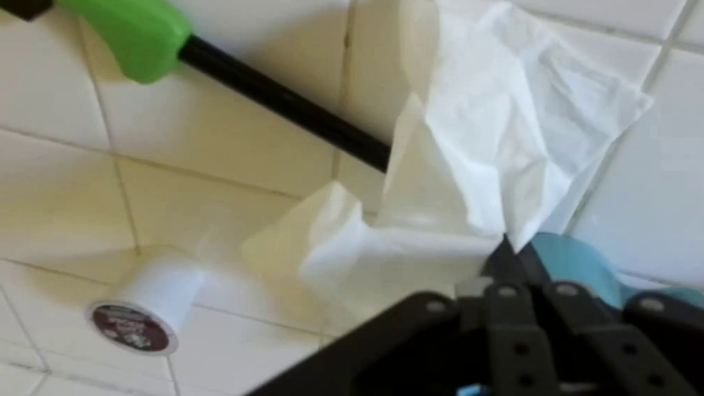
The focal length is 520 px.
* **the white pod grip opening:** 4.0 centimetres
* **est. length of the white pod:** 6.0 centimetres
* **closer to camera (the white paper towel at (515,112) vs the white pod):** the white paper towel
